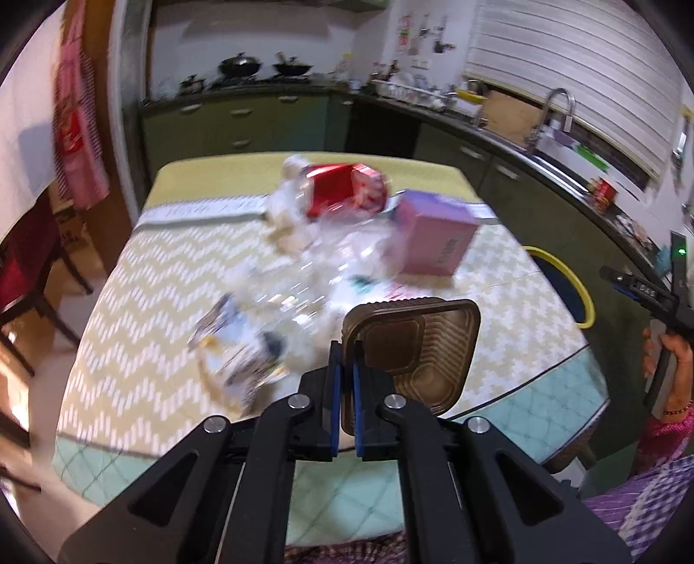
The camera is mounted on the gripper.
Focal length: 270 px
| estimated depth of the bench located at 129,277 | 22.4 centimeters |
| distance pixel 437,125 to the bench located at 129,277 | 122.2 centimeters |
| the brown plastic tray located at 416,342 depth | 13.2 centimeters |
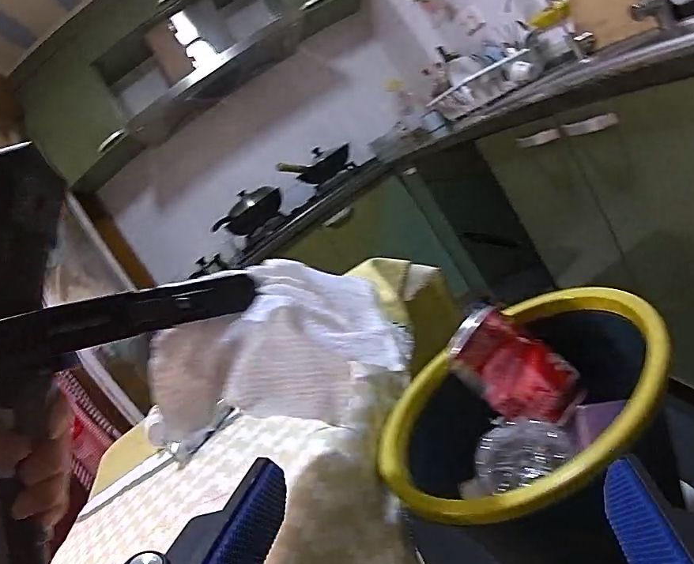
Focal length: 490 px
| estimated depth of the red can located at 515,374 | 36.3 centimeters |
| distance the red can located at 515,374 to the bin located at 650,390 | 13.6 centimeters |
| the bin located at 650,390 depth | 23.4 centimeters |
